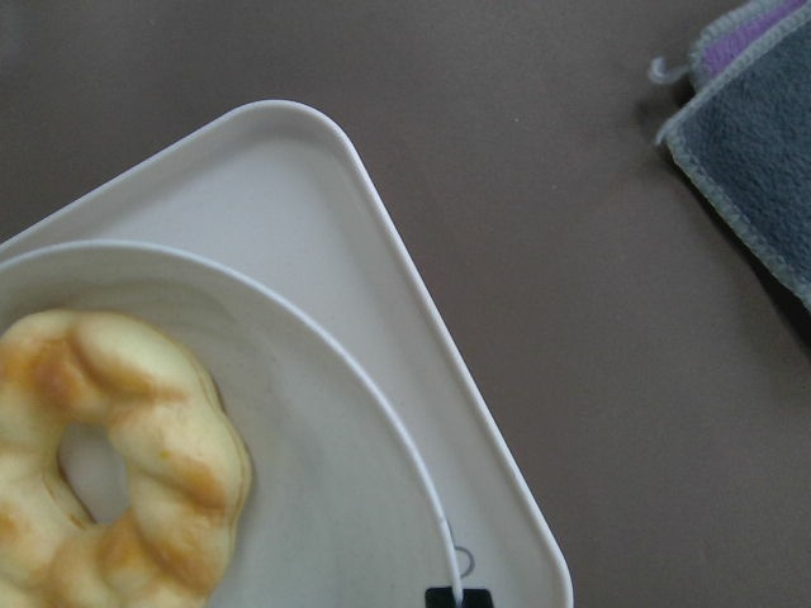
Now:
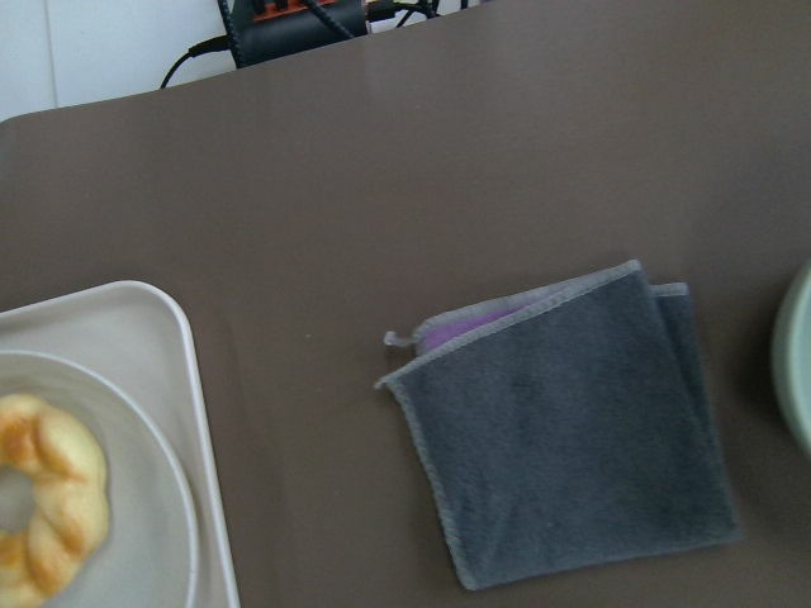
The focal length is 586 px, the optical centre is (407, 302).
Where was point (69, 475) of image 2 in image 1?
[152, 394]
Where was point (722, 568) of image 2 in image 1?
out of view
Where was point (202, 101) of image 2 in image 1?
out of view
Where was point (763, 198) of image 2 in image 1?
out of view
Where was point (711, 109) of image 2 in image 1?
out of view
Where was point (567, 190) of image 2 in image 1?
out of view
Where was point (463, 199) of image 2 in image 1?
out of view
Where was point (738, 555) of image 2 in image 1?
out of view
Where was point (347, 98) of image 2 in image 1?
out of view
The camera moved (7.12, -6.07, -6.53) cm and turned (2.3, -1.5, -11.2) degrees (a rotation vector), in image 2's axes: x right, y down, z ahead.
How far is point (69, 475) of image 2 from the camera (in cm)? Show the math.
Match in image 1: (152, 394)
Lens distortion: small
Corrected for the turn = (152, 394) rotated by (-2.3, 1.5, 11.2) degrees = (154, 367)
Parallax in y = 367 - 475 = -108 px
Pixels from centre = 367 - 302 = 65 px
Depth = (focal length * move down - pixels from centre * move ahead) / parallax = (586 * (-6.07) - 65 * (-6.53)) / (-108) = (-3557.02 - (-424.45)) / (-108) = -3132.57 / (-108) = 29.0 cm
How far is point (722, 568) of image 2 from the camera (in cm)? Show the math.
Match in image 1: out of view, so can't triangulate
Depth by eye ≈ 27.8 cm
